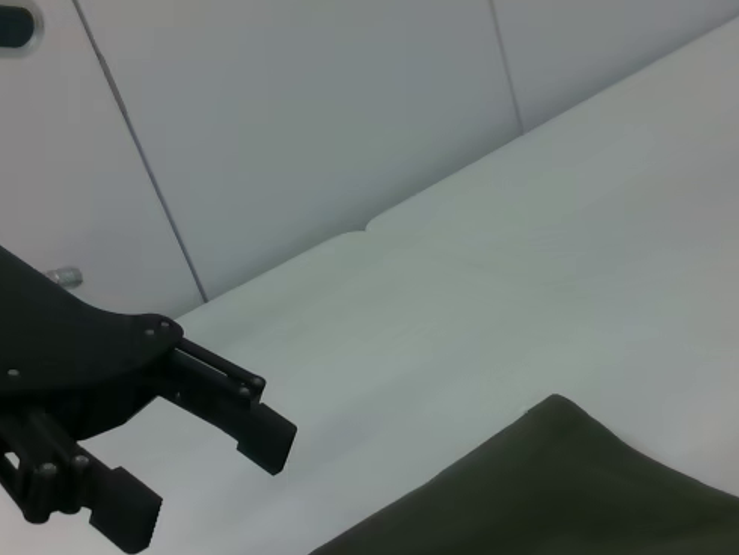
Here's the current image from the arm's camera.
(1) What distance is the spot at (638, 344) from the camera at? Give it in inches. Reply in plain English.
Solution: Measured from the camera, the spot at (638, 344) is 20.9in away.
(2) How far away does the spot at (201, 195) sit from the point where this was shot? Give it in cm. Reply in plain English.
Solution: The camera sees the spot at (201, 195) at a depth of 80.6cm.
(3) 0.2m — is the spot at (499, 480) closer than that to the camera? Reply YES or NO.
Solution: NO
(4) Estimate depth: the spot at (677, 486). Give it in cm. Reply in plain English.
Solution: The distance between the lens and the spot at (677, 486) is 41.6cm.
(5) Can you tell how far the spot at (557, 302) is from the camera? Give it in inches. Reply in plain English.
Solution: Measured from the camera, the spot at (557, 302) is 23.8in away.
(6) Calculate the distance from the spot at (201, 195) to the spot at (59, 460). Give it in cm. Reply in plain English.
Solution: The spot at (201, 195) and the spot at (59, 460) are 53.9cm apart.
